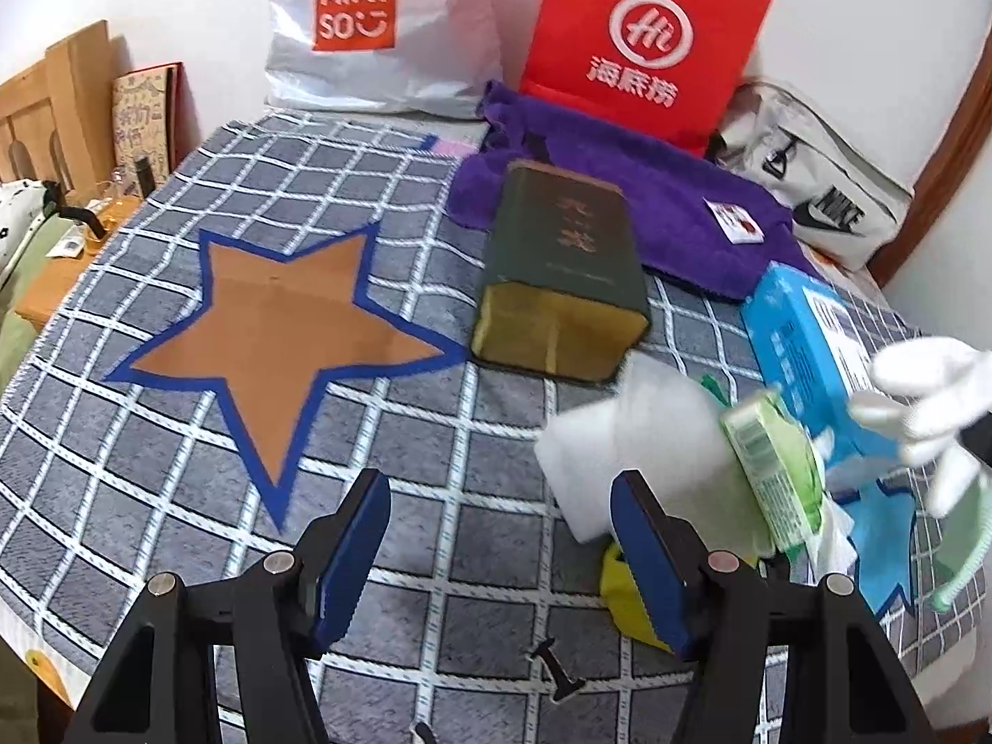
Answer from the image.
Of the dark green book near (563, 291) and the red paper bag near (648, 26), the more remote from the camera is the red paper bag.
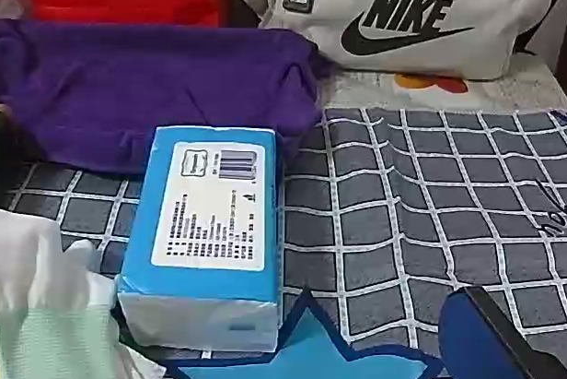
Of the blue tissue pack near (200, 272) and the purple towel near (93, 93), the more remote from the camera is the purple towel.
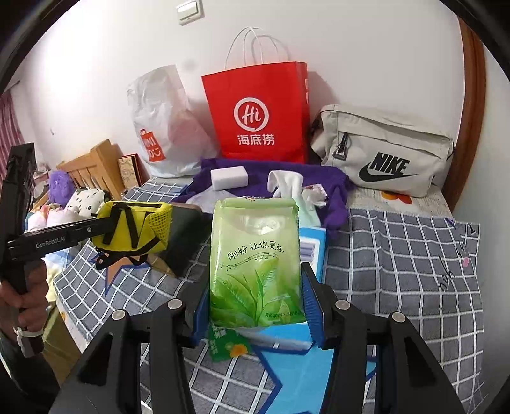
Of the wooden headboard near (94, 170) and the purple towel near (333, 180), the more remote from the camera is the wooden headboard.
